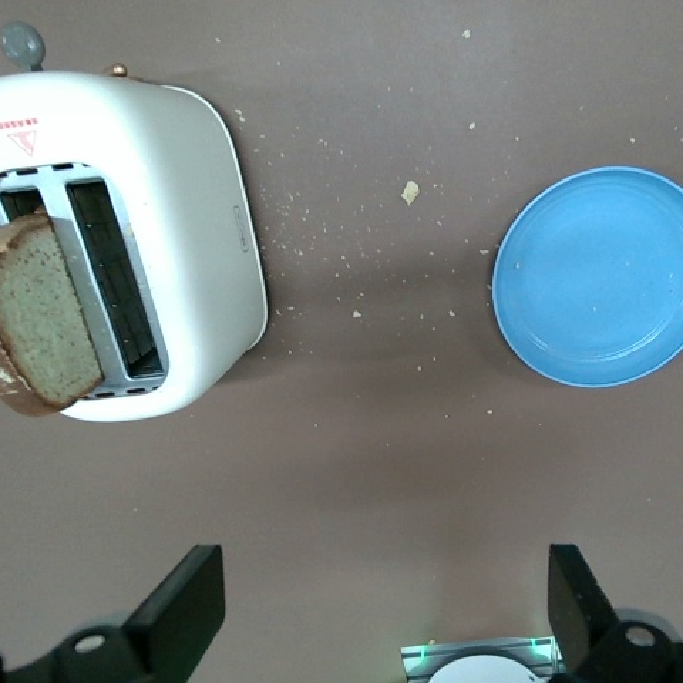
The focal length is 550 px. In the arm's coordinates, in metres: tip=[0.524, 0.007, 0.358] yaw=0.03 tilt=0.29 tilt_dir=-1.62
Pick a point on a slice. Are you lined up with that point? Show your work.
Slice: at (27, 340)
Where the gripper would land: (420, 270)
Error right in the picture ≈ -0.212 m
Error up in the picture ≈ 0.015 m (measured in the arm's xy plane; from this camera angle, the point appears below the landing spot)
Picture right, in the arm's axes = (cos(yaw), sin(yaw)) = (cos(0.03), sin(0.03)) = (1.000, 0.030)
Picture up, in the arm's axes = (-sin(yaw), cos(yaw)) = (-0.030, 1.000)
Move = error right × picture right + error up × picture up = -0.212 × (1.000, 0.030) + 0.015 × (-0.030, 1.000) = (-0.212, 0.009) m
Goal = tip + move = (0.524, 0.007) + (-0.212, 0.009) = (0.312, 0.016) m
Distance to move = √((-0.212)² + 0.009²) = 0.212 m
Lined up (within 0.02 m)? 0.212 ≥ 0.02, so no
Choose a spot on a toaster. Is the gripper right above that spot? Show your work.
Toaster: at (128, 162)
Where the gripper would land: (420, 270)
Error right in the picture ≈ -0.166 m
Error up in the picture ≈ 0.105 m
Picture right, in the arm's axes = (cos(yaw), sin(yaw)) = (cos(0.03), sin(0.03)) = (1.000, 0.030)
Picture up, in the arm's axes = (-sin(yaw), cos(yaw)) = (-0.030, 1.000)
Move = error right × picture right + error up × picture up = -0.166 × (1.000, 0.030) + 0.105 × (-0.030, 1.000) = (-0.169, 0.100) m
Goal = tip + move = (0.524, 0.007) + (-0.169, 0.100) = (0.355, 0.107) m
Distance to move = √((-0.169)² + 0.100²) = 0.196 m
Lined up (within 0.02 m)? 0.196 ≥ 0.02, so no
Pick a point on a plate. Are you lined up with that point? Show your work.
Plate: at (606, 266)
Where the gripper would land: (420, 270)
Error right in the picture ≈ 0.169 m
Error up in the picture ≈ 0.002 m
Picture right, in the arm's axes = (cos(yaw), sin(yaw)) = (cos(0.03), sin(0.03)) = (1.000, 0.030)
Picture up, in the arm's axes = (-sin(yaw), cos(yaw)) = (-0.030, 1.000)
Move = error right × picture right + error up × picture up = 0.169 × (1.000, 0.030) + 0.002 × (-0.030, 1.000) = (0.169, 0.007) m
Goal = tip + move = (0.524, 0.007) + (0.169, 0.007) = (0.693, 0.014) m
Distance to move = √(0.169² + 0.007²) = 0.169 m
Lined up (within 0.02 m)? 0.169 ≥ 0.02, so no
